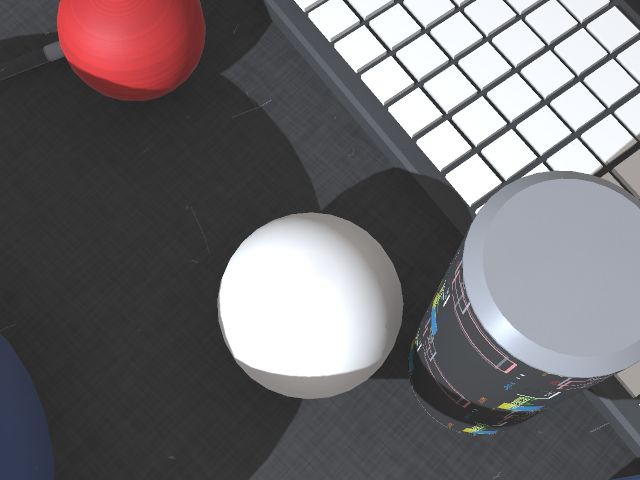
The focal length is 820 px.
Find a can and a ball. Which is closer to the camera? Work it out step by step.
Can: pixel (532, 304), depth ≈ 19.4 cm
Ball: pixel (310, 305), depth ≈ 26.4 cm
Depths: 19.4 < 26.4
Closer: can
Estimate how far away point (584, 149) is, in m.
0.34
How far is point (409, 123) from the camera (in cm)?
34.1
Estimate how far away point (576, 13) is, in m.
0.36
